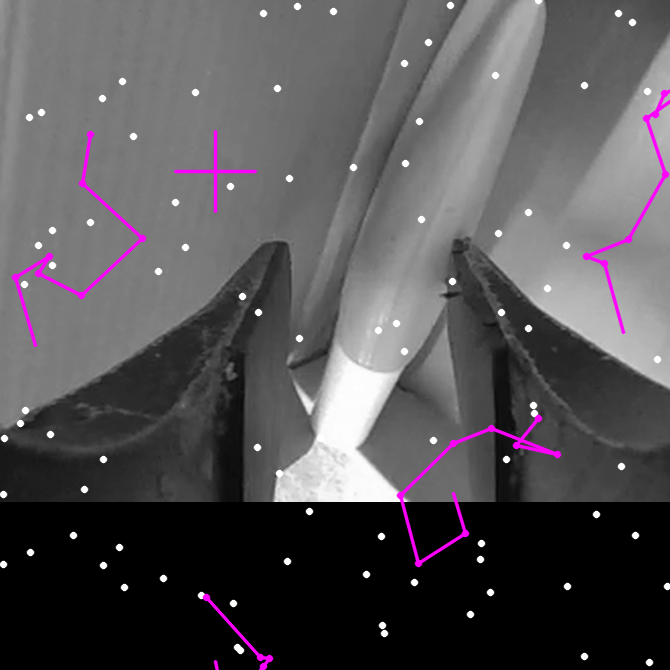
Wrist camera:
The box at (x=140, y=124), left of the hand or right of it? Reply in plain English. Should be left.
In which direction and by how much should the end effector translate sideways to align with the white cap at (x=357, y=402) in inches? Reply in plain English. Roughly 0.1 in left for the white cap at (x=357, y=402).
